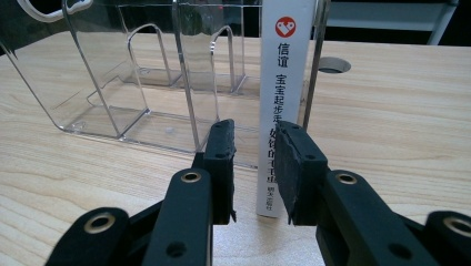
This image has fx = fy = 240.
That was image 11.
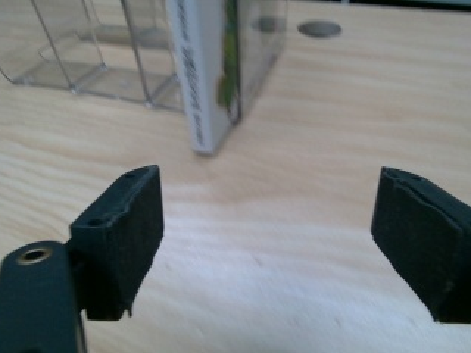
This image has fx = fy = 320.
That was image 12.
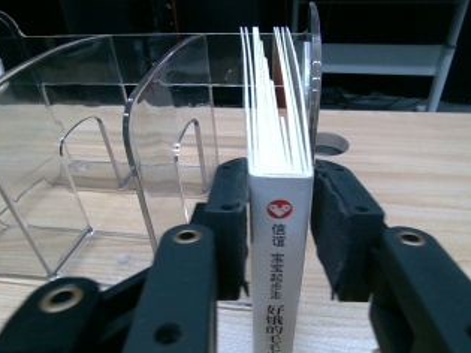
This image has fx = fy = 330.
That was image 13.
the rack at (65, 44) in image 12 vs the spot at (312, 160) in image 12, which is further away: The rack at (65, 44) in image 12.
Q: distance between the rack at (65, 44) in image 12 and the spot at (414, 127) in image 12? 286 mm.
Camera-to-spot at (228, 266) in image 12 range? 165 mm.
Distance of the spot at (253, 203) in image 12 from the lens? 193 mm.
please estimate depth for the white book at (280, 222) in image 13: 88 mm.
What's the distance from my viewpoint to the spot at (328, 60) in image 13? 1610 mm.
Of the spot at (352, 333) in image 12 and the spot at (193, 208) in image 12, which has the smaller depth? The spot at (352, 333) in image 12.
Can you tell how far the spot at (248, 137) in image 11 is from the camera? 222 mm.
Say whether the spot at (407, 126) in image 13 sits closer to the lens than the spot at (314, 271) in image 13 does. No.
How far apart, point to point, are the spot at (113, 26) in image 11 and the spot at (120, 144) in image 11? 103 mm.
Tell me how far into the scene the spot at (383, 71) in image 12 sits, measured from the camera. 290 mm.
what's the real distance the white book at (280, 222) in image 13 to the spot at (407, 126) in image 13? 337 mm.
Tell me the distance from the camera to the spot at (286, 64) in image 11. 89 mm.
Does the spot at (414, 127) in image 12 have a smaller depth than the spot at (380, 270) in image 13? No.
